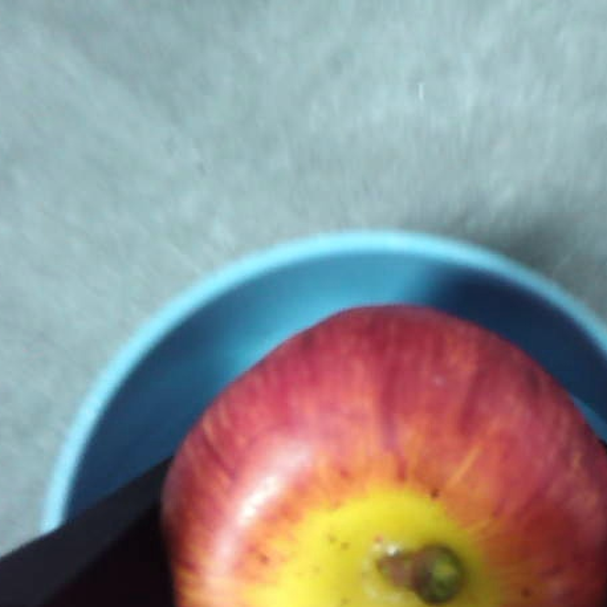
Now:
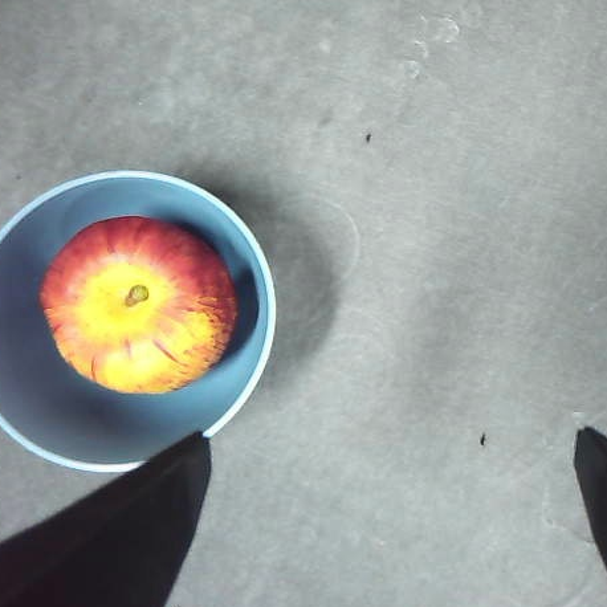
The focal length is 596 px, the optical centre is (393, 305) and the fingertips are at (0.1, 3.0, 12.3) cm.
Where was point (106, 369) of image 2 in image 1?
out of view
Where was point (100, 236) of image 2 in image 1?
[352, 368]
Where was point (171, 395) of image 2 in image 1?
out of view
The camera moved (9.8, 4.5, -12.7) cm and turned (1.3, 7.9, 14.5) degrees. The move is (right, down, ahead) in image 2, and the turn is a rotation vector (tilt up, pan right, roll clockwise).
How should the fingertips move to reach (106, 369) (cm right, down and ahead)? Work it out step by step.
Match in image 1: out of view, so can't triangulate
Depth by eye ≈ 22.7 cm
Right of the camera = (x - centre x) · depth / focal length = (106 - 393) · 22.7 / 596 = -10.9 cm
Down from the camera = (y - centre y) · depth / focal length = (369 - 305) · 22.7 / 596 = 2.4 cm
Offset = (right, down, depth) - fingertips = (-10.9, 2.4, 22.7) - (0.1, 3.0, 12.3) = (-11.0, -0.6, 10.4) cm
Between the fingers? no
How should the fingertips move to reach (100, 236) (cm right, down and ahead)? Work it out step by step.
Match in image 1: (352, 368)
Lens distortion: small
With the camera's turn undone = (352, 368) rotated by (-1.3, -7.9, -14.5) degrees = (288, 402)
Parallax in x = 288 - 100 = 188 px
Pixels from centre = 288 - 393 = -105 px
Depth = (focal length · move right - pixels from centre · move ahead) / parallax = (596 · 9.8 - (-105) · (-12.7)) / 188 = (5840.8 - 1333.5) / 188 = 4507.3 / 188 = 24.0 cm
Right of the camera = (x - centre x) · depth / focal length = (100 - 393) · 24.0 / 596 = -11.8 cm
Down from the camera = (y - centre y) · depth / focal length = (236 - 305) · 24.0 / 596 = -2.8 cm
Offset = (right, down, depth) - fingertips = (-11.8, -2.8, 24.0) - (0.1, 3.0, 12.3) = (-11.9, -5.8, 11.7) cm
Between the fingers? no
